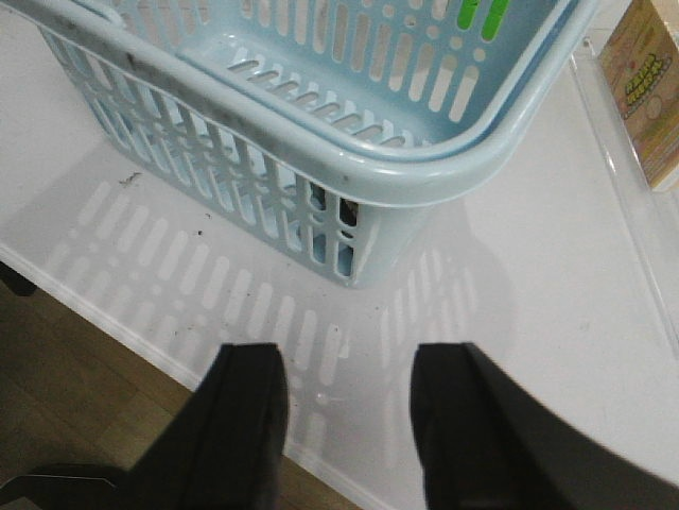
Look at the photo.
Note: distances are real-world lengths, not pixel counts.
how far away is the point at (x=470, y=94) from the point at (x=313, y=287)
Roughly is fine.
Best guess: 19cm.

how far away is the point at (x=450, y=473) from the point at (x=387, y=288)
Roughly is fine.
Best guess: 31cm.

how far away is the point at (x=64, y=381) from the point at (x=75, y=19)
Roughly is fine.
Best guess: 102cm.

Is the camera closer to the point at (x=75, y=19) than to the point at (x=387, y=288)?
Yes.

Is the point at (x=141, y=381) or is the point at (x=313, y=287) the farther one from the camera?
The point at (x=141, y=381) lies farther out.

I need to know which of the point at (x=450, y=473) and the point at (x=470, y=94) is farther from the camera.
Looks like the point at (x=470, y=94).

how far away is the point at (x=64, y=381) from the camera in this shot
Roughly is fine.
Maybe 107cm.

